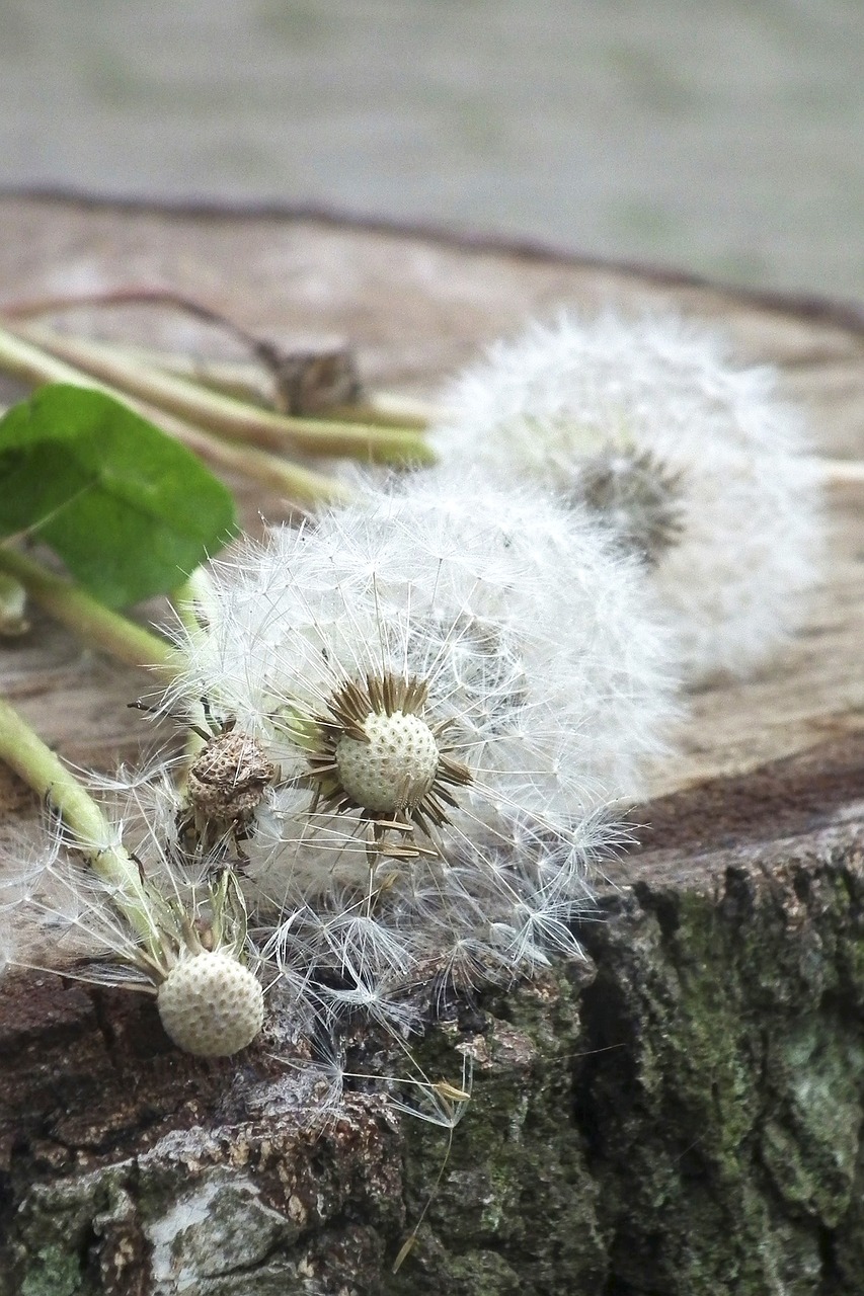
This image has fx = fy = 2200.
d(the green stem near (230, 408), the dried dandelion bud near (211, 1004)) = 11.1 cm.
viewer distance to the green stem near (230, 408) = 26.7 cm.
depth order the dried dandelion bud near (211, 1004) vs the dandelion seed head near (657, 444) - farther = The dandelion seed head.
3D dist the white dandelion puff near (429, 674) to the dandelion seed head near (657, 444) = 6.0 cm.
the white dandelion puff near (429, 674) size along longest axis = 4.5 cm.
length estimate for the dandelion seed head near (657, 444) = 4.3 cm.
